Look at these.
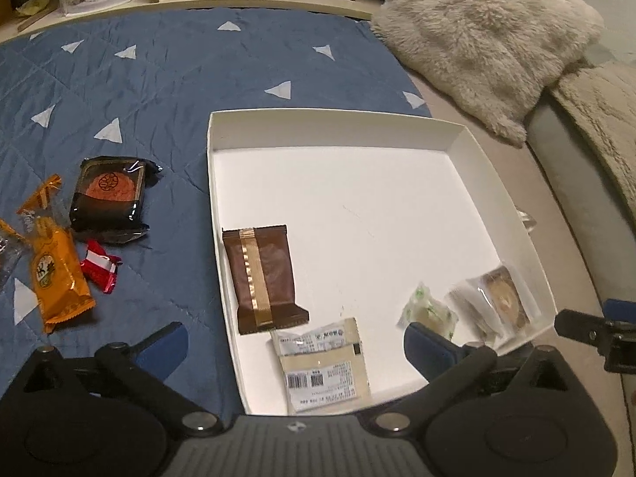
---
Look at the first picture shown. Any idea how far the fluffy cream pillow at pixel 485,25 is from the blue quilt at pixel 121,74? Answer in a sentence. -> The distance separating the fluffy cream pillow at pixel 485,25 and the blue quilt at pixel 121,74 is roughly 54.4 centimetres.
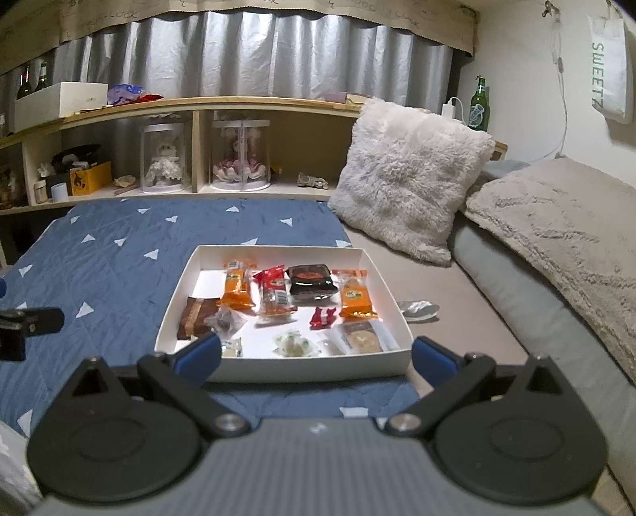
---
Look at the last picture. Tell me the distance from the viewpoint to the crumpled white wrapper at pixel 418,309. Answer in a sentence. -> The crumpled white wrapper at pixel 418,309 is at a depth of 51.0 centimetres.
